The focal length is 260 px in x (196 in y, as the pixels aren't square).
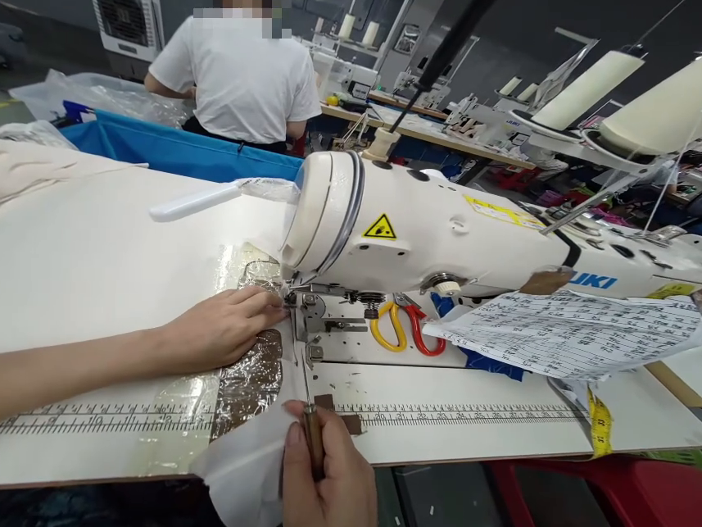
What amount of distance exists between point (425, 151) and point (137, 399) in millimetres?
2168

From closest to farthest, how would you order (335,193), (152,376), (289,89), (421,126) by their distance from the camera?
(335,193) < (152,376) < (289,89) < (421,126)

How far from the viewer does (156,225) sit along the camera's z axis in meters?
0.334

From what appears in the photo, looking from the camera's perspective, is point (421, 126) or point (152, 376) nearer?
point (152, 376)

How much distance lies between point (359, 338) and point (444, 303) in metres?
0.177

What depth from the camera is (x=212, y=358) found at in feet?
0.731

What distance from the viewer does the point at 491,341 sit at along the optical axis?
321 millimetres

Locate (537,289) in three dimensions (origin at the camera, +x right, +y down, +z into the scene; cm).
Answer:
(14.0, 2.7, 22.7)

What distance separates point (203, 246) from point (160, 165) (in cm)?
52.3

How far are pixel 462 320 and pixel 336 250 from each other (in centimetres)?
18.4

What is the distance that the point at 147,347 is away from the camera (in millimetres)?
193

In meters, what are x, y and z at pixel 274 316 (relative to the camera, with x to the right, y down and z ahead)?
(-0.090, 0.081, 0.292)

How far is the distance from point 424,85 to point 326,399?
1.119ft

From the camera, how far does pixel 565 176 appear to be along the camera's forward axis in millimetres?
3916

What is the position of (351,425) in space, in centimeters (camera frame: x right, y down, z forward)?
(-0.2, 21.1, 26.1)

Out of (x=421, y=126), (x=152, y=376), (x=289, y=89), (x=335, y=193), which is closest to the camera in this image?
(x=335, y=193)

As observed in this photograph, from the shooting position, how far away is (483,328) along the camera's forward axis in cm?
29.2

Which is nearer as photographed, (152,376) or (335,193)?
(335,193)

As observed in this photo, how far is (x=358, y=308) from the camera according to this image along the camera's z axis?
1.246 feet

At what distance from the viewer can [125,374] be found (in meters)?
0.181

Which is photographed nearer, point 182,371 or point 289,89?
point 182,371

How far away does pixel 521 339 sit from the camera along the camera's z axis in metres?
0.310

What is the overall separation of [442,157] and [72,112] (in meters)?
1.907
